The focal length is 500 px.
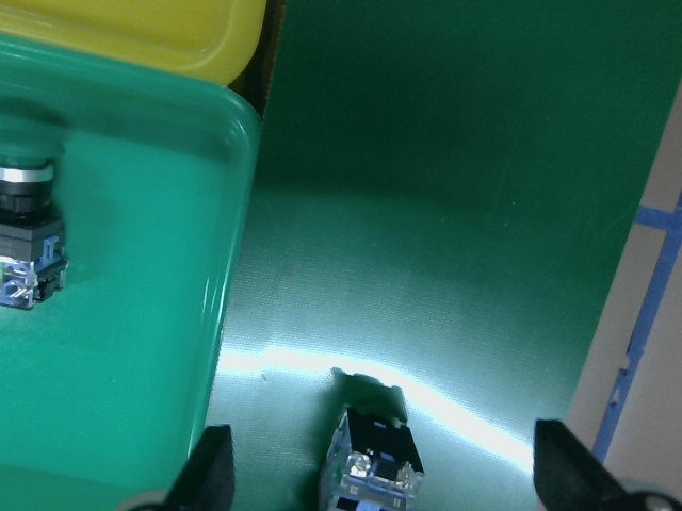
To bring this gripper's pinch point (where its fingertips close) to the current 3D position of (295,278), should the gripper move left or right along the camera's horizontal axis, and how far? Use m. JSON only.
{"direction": "left", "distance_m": 0.031}

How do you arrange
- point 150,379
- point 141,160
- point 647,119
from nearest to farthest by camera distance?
1. point 647,119
2. point 141,160
3. point 150,379

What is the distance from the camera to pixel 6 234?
22.0 cm

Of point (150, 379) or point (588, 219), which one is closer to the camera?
point (588, 219)

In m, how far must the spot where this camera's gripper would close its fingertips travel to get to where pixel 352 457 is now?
0.031

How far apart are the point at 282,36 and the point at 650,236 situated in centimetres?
22.5

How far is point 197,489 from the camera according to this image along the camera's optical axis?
0.369ft

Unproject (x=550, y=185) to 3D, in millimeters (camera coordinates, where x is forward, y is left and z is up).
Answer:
(191, -80, 28)

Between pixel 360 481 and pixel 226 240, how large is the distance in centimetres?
12.7

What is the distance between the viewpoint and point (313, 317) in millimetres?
200

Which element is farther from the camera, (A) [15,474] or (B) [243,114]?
(A) [15,474]

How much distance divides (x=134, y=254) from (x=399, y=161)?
0.496ft

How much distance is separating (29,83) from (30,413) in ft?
0.581

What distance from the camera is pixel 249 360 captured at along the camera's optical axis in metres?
0.202

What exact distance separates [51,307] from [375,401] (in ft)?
0.591

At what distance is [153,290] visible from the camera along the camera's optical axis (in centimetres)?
26.3

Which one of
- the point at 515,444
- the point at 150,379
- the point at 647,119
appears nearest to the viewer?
the point at 647,119

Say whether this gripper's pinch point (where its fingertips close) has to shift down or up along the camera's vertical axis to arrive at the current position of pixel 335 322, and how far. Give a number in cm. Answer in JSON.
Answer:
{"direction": "up", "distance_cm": 3.2}

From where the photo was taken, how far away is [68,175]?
0.247m

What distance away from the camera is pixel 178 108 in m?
0.223

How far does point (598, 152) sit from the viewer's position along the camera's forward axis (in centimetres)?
18.9

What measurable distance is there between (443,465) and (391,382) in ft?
0.150

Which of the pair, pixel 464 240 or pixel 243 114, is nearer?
pixel 464 240

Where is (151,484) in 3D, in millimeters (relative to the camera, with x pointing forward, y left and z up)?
(289, 112, -134)

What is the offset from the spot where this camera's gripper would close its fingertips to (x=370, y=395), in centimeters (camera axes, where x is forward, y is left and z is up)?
(4.7, 0.1, 0.0)

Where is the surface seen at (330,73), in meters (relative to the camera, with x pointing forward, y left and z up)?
(0.181, 0.004, 0.067)

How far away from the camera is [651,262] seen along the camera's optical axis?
277 mm
